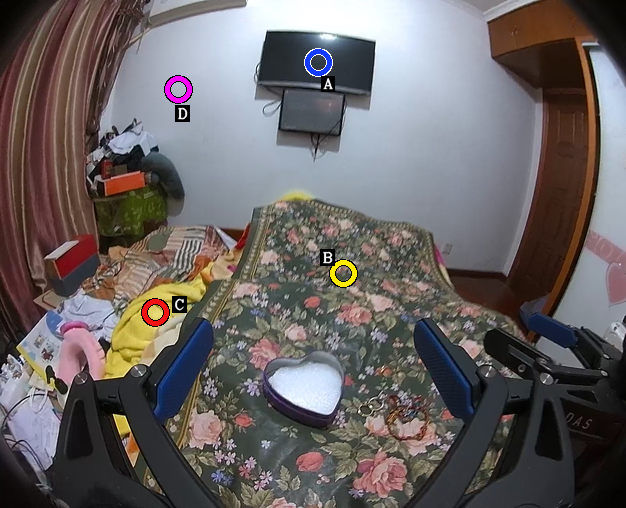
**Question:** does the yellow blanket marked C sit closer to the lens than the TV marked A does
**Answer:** yes

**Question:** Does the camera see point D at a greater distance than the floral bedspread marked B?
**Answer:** yes

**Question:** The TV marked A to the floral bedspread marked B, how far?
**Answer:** 1.380 metres

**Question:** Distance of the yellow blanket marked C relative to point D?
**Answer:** 1.669 metres

